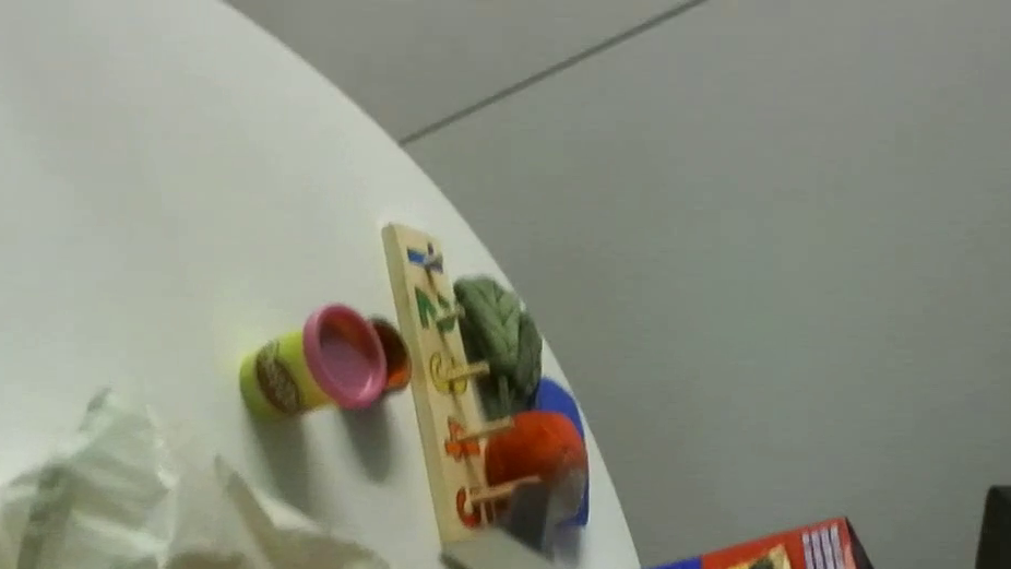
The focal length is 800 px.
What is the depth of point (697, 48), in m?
0.90
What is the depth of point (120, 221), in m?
0.36
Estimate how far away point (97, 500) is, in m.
0.26
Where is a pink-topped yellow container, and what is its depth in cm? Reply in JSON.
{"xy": [317, 367], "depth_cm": 39.4}
